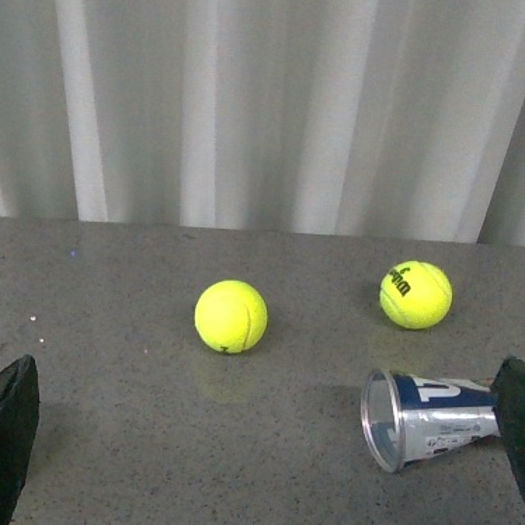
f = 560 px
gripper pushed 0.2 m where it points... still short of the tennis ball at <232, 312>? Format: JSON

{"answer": true}

